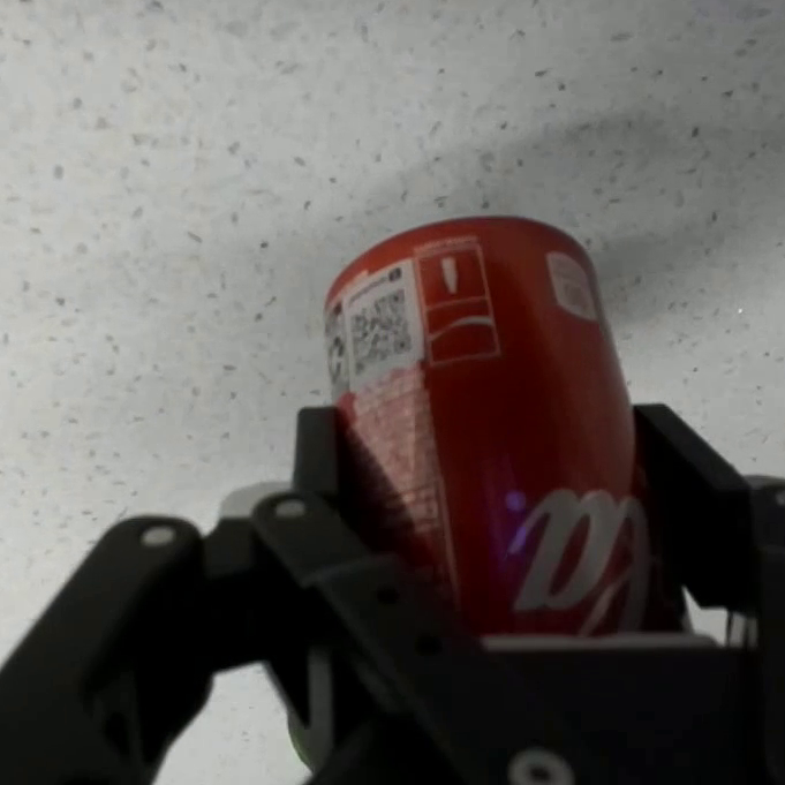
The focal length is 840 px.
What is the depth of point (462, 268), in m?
0.15
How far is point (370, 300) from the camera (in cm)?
15.7
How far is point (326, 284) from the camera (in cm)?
22.4
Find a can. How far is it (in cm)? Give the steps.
Position in the image: (506, 380)
Opposite edges: (346, 447), (634, 416)
Apparent span = √((634 − 346)² + (447 − 416)²) = 290 px
Physical span ≈ 5.1 cm
Depth = focal length × physical span ÷ apparent span = 840 × 5.1 ÷ 290 = 14.8 cm
